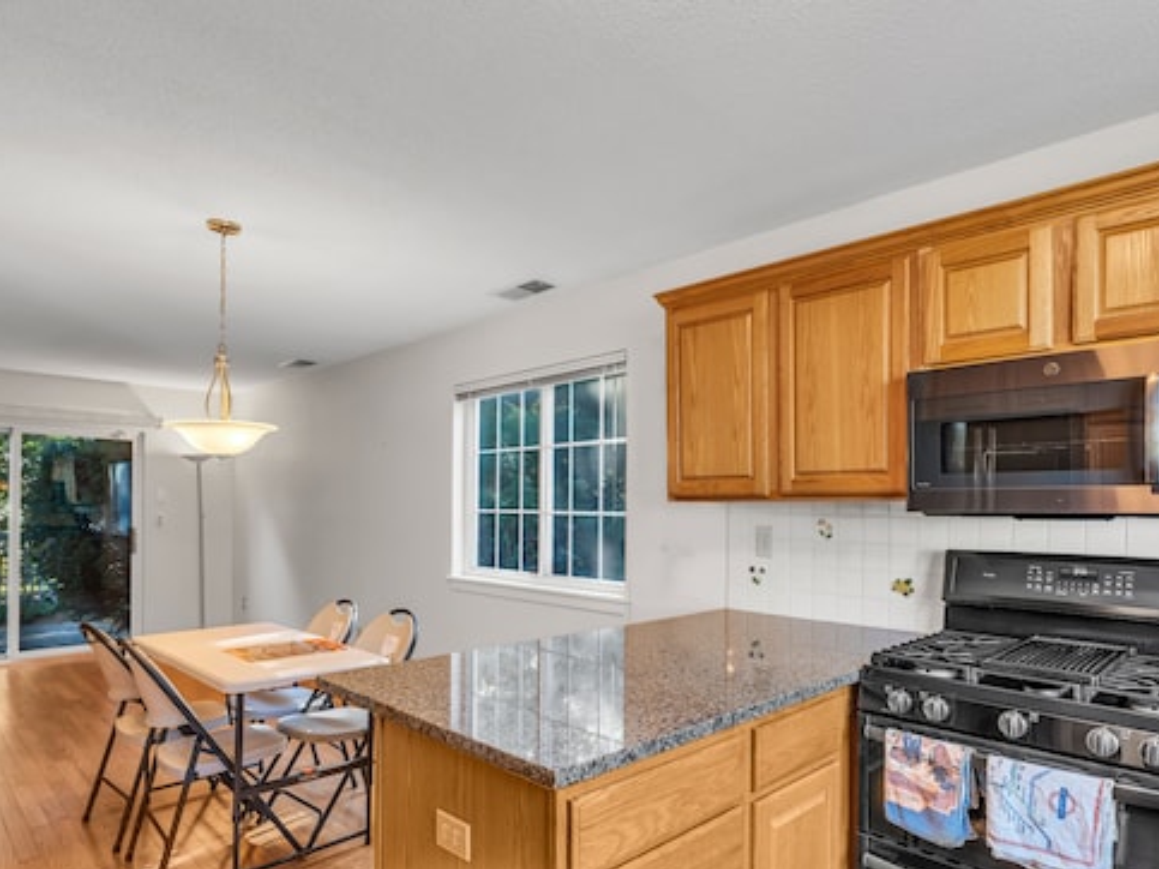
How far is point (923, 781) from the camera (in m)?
1.82
